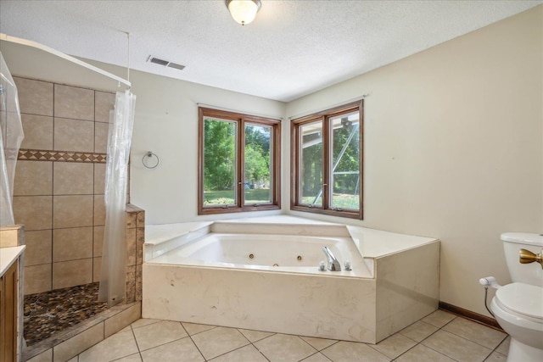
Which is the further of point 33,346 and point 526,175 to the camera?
point 526,175

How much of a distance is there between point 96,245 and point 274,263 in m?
1.77

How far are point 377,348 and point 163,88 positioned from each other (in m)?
3.14

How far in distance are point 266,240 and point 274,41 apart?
1.94 meters

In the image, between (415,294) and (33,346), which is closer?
(33,346)

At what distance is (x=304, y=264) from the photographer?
2.74 m

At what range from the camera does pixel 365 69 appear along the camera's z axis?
9.04 ft

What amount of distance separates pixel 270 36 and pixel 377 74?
1.27 metres

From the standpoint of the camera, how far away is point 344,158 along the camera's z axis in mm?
3178

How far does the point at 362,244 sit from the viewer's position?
216 centimetres

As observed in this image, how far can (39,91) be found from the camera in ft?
7.45

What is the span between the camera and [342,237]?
2789mm

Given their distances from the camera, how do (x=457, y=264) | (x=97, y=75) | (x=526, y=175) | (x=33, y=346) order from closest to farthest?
(x=33, y=346) → (x=526, y=175) → (x=457, y=264) → (x=97, y=75)

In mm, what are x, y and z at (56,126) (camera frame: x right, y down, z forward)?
(-1925, -486, 2332)

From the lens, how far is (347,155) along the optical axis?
3145mm

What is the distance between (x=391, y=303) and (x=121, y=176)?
7.31ft

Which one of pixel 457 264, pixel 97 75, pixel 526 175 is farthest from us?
pixel 97 75

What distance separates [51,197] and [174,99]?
1.55 m

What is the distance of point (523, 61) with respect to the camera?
1.81 m

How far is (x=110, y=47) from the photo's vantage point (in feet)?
7.55

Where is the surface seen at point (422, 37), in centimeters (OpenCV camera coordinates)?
(124, -117, 213)

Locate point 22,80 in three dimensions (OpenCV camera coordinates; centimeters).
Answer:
(-211, -86, 221)
